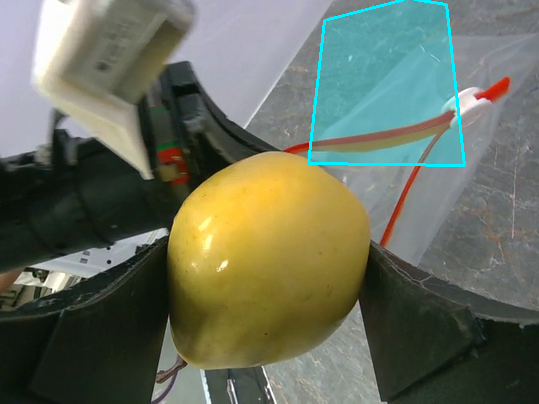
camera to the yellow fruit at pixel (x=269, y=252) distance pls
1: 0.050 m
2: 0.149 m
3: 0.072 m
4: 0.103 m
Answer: 4: 0.103 m
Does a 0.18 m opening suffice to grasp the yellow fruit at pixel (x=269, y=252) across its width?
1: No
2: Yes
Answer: 2: Yes
